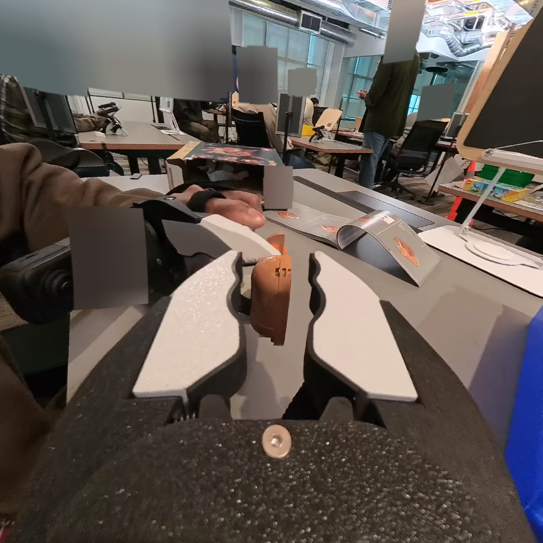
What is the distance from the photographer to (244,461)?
47 mm

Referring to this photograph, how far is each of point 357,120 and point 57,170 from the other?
17.220 feet

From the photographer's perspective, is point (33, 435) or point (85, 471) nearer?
point (85, 471)

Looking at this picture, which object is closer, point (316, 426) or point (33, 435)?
point (316, 426)

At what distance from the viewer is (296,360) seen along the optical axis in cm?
23.1

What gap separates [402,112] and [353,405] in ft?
9.165

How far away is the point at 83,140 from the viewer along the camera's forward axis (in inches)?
56.77

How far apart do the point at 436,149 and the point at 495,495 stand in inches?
177.93

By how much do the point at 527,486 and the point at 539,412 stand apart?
0.186ft

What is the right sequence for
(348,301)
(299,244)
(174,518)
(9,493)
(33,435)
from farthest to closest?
(299,244) > (33,435) > (9,493) > (348,301) > (174,518)

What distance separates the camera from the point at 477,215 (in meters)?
1.505

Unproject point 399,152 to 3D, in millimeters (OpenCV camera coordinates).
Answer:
(1762, -1623, 3316)

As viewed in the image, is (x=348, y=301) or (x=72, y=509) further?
(x=348, y=301)

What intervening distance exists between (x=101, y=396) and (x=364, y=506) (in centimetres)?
6.2

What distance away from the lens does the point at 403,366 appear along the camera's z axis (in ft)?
0.226

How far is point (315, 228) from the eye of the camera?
1.540 feet

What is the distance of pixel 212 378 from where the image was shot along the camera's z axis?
6.7cm

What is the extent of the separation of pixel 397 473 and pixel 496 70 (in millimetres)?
687

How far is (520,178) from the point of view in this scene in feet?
5.023

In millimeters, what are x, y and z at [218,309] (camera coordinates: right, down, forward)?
(-18, 13, 88)

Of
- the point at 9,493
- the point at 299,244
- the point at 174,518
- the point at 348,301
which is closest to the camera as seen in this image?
the point at 174,518

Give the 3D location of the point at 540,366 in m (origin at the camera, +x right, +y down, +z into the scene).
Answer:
(0.221, 0.078, 0.197)

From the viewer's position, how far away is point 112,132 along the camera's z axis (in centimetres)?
168.0
